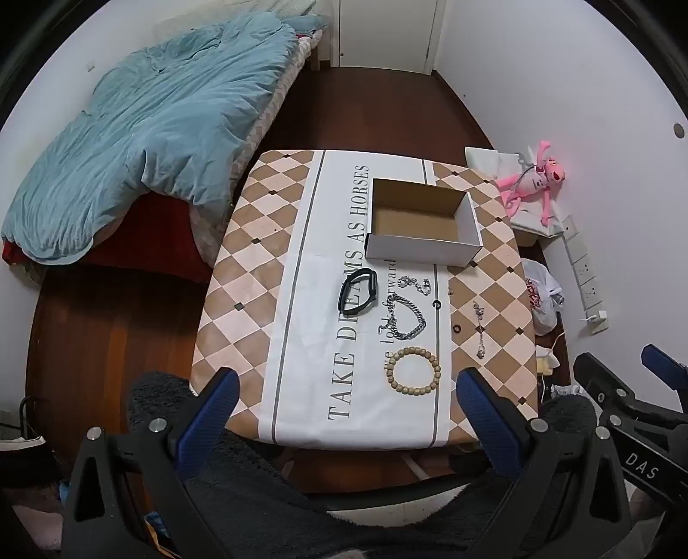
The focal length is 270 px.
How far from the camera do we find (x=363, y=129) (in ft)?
4.236

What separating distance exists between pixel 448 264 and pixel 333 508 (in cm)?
44.0

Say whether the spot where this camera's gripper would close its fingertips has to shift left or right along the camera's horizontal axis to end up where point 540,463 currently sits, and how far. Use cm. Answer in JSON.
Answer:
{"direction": "right", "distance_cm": 5.4}

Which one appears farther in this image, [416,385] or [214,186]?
[214,186]

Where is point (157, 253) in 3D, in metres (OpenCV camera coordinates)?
(-0.518, -0.106, 0.587)

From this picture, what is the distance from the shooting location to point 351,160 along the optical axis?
0.529m

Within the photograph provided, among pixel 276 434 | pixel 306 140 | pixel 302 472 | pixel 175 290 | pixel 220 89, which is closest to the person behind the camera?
pixel 276 434

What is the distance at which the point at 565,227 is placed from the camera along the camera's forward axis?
72.3 cm

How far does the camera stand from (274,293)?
1.313 feet

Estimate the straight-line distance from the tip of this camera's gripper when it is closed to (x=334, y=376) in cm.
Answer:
23.8

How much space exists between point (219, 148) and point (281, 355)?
0.414m

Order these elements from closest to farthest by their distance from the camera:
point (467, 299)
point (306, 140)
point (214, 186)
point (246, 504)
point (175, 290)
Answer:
point (246, 504), point (467, 299), point (214, 186), point (175, 290), point (306, 140)

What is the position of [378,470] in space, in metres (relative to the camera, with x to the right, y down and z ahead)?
(0.098, 0.531, 0.654)

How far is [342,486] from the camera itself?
2.069 feet

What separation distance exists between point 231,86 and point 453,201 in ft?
2.057

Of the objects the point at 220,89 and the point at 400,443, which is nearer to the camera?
the point at 400,443

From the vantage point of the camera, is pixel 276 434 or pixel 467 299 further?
pixel 467 299

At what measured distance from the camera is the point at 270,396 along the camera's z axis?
339 mm

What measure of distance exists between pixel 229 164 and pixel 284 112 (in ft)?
4.170

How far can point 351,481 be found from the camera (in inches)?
25.09

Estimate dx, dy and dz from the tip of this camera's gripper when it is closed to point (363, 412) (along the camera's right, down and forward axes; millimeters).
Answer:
(24, 130, 204)

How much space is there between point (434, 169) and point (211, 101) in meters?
0.537

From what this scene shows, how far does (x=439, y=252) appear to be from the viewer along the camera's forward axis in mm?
393

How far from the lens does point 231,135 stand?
46.5 centimetres

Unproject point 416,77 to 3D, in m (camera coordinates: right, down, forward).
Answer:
(0.639, -1.927, 1.726)

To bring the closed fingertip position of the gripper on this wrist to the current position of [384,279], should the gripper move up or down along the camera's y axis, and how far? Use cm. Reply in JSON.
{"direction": "up", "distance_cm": 5.4}

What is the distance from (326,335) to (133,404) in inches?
13.18
